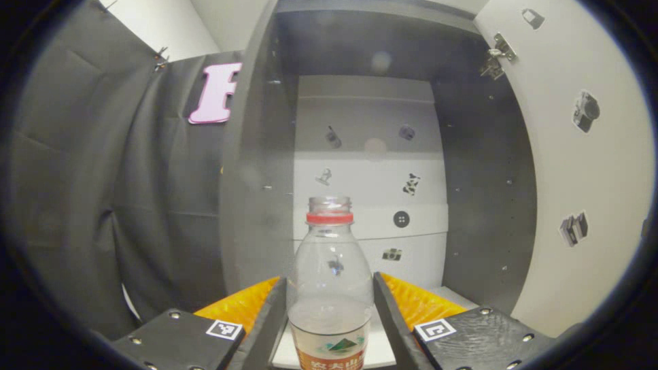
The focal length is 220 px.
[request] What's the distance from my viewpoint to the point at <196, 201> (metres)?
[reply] around 0.640 metres
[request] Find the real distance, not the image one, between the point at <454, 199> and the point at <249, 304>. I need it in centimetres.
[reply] around 47.7 centimetres
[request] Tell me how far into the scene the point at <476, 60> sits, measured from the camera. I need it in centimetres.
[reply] around 28.4 centimetres
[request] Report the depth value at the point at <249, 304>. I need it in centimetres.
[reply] around 10.8 centimetres
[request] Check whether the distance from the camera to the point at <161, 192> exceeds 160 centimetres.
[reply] no
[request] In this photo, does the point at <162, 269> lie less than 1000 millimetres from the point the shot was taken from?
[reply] yes
